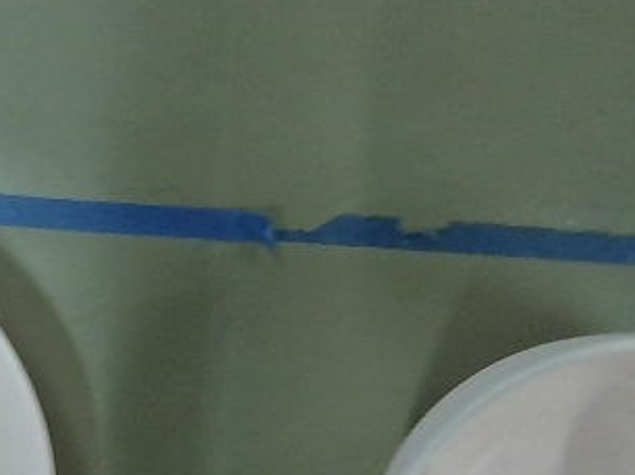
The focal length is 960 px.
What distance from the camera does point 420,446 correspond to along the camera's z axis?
11.66 inches

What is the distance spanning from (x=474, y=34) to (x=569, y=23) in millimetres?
29

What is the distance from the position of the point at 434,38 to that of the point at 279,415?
13.0cm

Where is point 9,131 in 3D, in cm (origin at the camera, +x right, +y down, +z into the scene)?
(-9.7, -3.4, 29.8)

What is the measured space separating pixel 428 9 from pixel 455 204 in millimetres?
61

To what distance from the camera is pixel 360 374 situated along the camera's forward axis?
32.2 cm

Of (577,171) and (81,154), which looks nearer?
(81,154)

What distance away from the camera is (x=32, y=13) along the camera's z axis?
295mm

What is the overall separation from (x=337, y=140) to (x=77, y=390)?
11.8 cm

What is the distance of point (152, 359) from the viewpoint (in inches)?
12.30

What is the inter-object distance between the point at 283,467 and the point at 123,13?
157 millimetres

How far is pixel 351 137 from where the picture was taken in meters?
0.31

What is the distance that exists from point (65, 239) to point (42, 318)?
2.7 centimetres

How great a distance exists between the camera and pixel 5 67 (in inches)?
11.64

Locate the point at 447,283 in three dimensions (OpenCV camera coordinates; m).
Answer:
(0.042, 0.015, 0.322)

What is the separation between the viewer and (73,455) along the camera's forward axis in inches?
12.33

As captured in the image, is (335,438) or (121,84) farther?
(335,438)

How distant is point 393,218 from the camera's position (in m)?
0.32

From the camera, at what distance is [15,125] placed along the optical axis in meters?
0.30

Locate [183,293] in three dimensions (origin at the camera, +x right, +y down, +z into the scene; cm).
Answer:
(-4.4, 1.8, 31.1)
